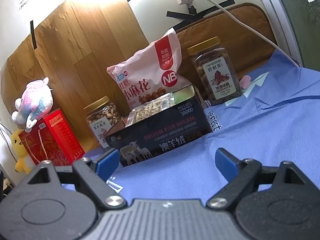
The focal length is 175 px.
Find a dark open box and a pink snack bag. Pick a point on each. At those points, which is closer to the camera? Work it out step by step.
Dark open box: at (162, 137), depth ≈ 32.2 cm
Pink snack bag: at (147, 75), depth ≈ 46.7 cm
Comparison: 32.2 < 46.7
Closer to the camera: dark open box
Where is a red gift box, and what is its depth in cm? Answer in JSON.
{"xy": [50, 139], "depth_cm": 48.2}
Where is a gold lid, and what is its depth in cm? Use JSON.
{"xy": [96, 104], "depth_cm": 48.8}
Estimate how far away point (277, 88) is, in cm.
32.4
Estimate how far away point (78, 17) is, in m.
0.476
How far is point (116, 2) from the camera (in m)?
0.470
